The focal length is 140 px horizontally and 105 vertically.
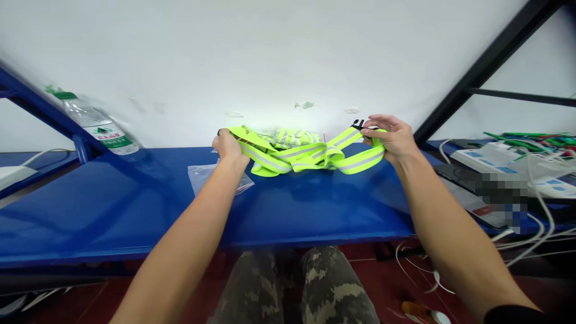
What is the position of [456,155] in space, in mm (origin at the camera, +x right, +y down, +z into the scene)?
(555, -32, 463)

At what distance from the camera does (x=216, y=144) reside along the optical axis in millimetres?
297

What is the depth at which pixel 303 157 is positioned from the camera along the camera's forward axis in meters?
0.324

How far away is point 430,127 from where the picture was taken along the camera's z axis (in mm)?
502

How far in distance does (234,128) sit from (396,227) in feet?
1.786

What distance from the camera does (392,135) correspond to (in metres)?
0.260

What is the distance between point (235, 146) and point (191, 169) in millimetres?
207

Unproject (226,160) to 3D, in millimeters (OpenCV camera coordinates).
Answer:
(-113, -4, 261)

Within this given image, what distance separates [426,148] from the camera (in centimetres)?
56.1

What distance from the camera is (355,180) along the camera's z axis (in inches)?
15.59

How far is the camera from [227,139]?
0.279m

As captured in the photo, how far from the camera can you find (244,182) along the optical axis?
14.06 inches

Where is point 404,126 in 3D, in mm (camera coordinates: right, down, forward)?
(224, -92, 271)

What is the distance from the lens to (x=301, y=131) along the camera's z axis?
42.8 centimetres

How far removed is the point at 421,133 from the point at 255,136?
611 mm

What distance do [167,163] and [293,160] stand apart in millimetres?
589
